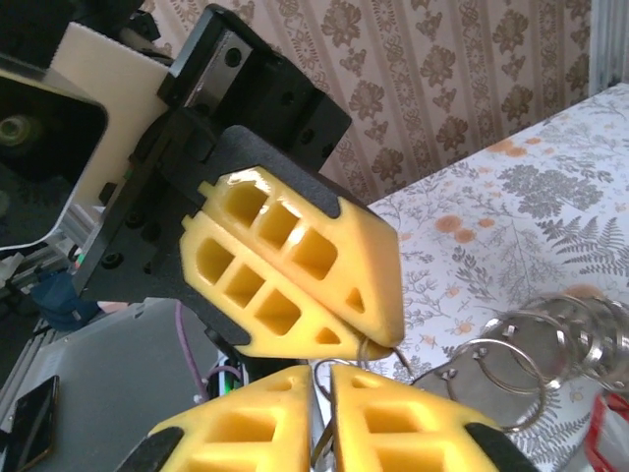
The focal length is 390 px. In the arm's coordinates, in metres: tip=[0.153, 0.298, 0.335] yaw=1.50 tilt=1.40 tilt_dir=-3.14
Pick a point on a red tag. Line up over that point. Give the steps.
Red tag: pixel (607, 430)
Going straight down, the gripper lands: below the picture
Offset right in the picture ≈ 0.141 m
Offset up in the picture ≈ 0.111 m
Picture right, in the arm's axes = (cos(yaw), sin(yaw)) = (cos(1.50), sin(1.50)) = (0.071, 0.997)
Picture up, in the arm's axes = (-sin(yaw), cos(yaw)) = (-0.997, 0.071)
Move = offset right × picture right + offset up × picture up = 0.141 × (0.071, 0.997) + 0.111 × (-0.997, 0.071) = (-0.101, 0.148) m
Target = tip + move = (0.153, 0.298) + (-0.101, 0.148) = (0.052, 0.446) m
Length of the move = √((-0.101)² + 0.148²) = 0.179 m
Lined up to begin with (within 0.02 m)? 0.179 ≥ 0.02, so no
